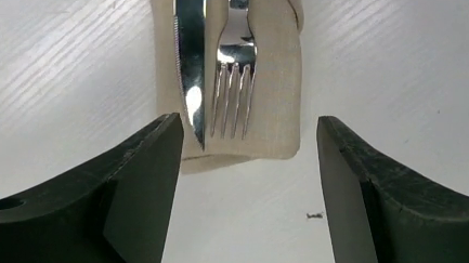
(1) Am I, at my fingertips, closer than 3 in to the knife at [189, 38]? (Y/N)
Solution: N
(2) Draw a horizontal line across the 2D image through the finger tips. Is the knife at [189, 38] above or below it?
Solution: above
